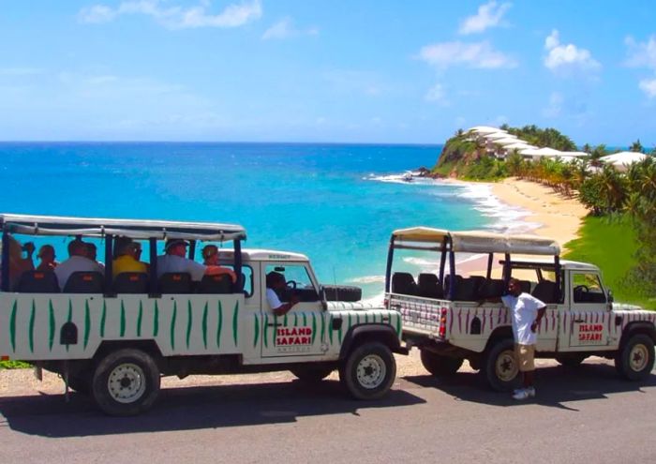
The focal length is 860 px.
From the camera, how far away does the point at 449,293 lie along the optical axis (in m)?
11.9

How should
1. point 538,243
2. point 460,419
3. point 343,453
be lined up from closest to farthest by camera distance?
point 343,453
point 460,419
point 538,243

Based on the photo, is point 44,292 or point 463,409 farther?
point 463,409

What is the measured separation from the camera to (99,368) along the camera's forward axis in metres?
9.24

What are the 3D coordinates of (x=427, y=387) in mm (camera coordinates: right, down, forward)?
(1419, 2213, 12234)

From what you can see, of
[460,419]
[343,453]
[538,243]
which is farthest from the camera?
[538,243]

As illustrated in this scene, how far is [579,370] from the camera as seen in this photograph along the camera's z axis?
14.5 metres

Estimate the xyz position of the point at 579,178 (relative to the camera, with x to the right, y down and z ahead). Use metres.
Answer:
(20.04, -4.25, 68.50)

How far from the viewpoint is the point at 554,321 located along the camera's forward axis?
12664 mm

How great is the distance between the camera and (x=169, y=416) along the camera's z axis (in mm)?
9484

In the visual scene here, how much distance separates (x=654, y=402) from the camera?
11.8 m

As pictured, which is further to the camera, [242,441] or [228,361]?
[228,361]

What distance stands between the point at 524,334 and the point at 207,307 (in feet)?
14.7

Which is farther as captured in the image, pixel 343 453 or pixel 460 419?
pixel 460 419

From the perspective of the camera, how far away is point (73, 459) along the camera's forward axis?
304 inches

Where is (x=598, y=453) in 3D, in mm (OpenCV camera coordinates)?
(2770, 2266, 8812)

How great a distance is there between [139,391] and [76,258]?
1641 millimetres

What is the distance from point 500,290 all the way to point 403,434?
4.20 metres

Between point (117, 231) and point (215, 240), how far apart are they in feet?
3.68

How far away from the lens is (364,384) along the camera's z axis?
10945mm

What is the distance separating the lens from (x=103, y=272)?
979cm

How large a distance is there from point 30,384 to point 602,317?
834cm

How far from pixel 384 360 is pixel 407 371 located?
2.72 m
